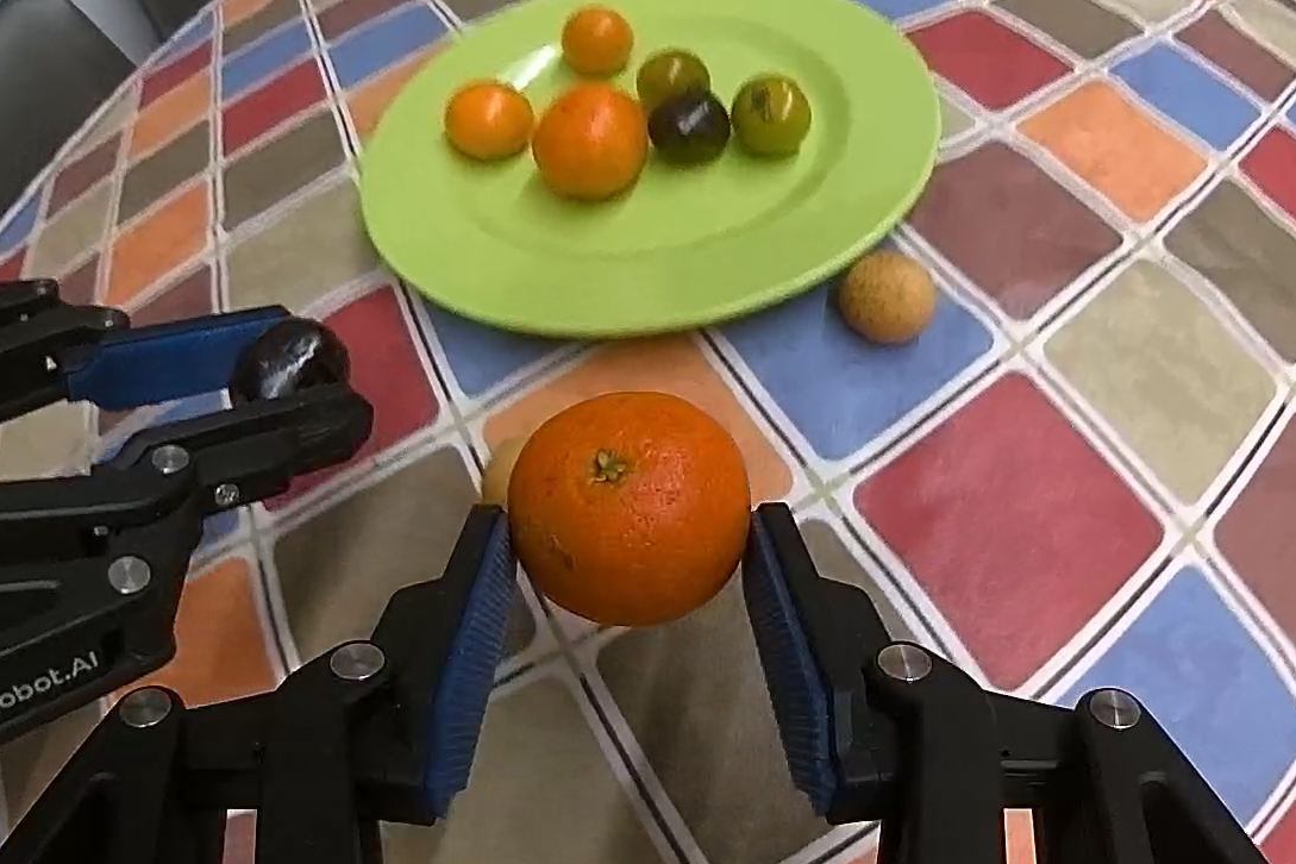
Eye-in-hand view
- the dark purple fruit at (687, 125) width (real): 29mm.
- the large orange at (627, 501) width across: 40mm.
- more distant of the tan round fruit at (886, 296) / the large orange at (627, 501): The tan round fruit.
- the tan round fruit at (886, 296) - width: 27mm.
